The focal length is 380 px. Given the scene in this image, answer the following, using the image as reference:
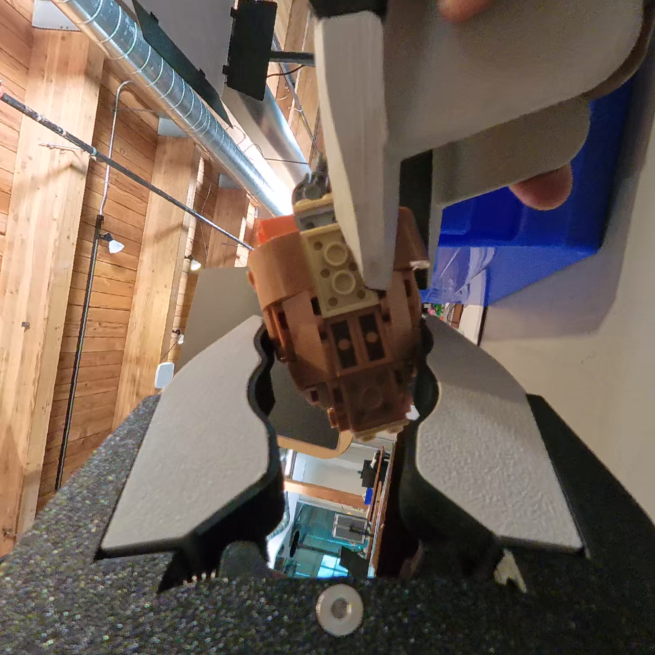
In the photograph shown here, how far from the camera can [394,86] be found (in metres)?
0.08

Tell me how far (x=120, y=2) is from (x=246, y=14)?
11.29 inches

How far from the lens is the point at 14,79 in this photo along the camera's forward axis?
2500 mm

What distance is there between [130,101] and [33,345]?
2.21 meters

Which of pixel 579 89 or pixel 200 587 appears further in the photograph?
pixel 579 89

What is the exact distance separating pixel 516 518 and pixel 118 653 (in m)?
0.06

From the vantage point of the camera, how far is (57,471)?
10.510 ft

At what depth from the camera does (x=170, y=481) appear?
0.232 feet

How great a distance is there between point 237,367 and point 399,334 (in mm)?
45

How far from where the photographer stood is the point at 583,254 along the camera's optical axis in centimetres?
21.9

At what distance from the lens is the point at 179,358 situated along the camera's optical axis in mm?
831

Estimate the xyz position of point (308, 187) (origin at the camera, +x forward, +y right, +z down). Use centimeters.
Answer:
(12.1, -0.5, -4.2)

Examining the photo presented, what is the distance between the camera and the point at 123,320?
3.73 metres

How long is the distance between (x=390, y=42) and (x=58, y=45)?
3.39 meters

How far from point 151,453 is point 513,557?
6.8 cm

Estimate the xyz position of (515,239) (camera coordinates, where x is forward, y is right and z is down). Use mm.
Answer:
(205, 101, -46)

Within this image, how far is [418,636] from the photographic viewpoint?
0.146ft

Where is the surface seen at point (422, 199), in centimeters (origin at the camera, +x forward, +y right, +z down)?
(13.1, 3.2, -4.3)

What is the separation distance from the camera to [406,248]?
0.11m
